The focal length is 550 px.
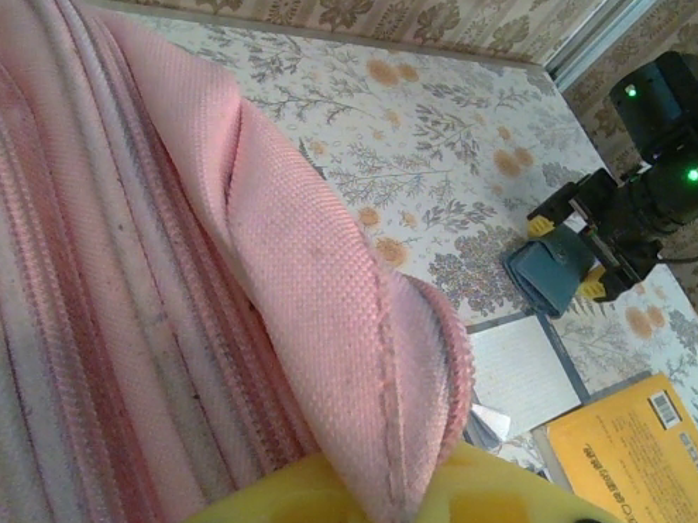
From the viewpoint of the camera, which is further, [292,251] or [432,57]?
[432,57]

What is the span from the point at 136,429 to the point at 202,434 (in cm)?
1.3

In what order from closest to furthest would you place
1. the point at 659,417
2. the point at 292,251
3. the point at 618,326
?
the point at 292,251 < the point at 659,417 < the point at 618,326

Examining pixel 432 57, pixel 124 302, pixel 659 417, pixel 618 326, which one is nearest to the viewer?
pixel 124 302

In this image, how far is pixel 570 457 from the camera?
44.7cm

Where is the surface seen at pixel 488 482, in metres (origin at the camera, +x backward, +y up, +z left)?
(-0.072, -0.029, -0.019)

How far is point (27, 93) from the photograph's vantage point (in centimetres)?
11.6

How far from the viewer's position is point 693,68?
0.406 m

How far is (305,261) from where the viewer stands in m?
0.080

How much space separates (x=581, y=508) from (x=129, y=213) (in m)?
0.088

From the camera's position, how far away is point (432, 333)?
0.076 meters

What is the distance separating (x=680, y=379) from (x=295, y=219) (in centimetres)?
65.1

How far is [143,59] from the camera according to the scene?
4.40 inches

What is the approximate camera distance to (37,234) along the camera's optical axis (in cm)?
10.9

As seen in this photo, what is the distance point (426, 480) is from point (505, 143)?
2.126 feet

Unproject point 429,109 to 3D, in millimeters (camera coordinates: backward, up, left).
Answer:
(-627, 175, -93)

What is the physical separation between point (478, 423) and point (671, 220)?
229 millimetres

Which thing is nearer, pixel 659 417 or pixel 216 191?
pixel 216 191

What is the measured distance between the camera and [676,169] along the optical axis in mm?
414

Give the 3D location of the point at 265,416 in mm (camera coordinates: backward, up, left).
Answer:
(-91, -25, 14)

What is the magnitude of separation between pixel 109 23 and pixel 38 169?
0.035 metres

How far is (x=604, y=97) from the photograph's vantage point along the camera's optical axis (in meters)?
0.829

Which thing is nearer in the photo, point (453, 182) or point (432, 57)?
point (453, 182)
